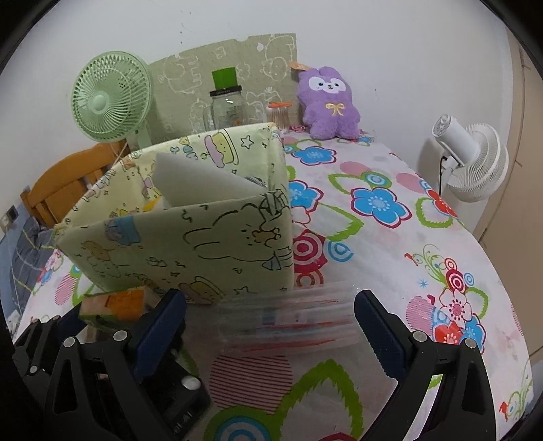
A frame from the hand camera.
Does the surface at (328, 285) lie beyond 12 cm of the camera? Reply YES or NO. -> YES
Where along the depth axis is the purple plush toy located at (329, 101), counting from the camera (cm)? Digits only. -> 37.9
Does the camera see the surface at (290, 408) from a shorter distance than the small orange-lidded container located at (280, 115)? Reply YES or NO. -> YES
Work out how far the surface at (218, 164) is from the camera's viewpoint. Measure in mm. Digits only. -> 222
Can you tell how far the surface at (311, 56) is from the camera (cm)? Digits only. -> 39.5
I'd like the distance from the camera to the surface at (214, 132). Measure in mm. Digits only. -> 202
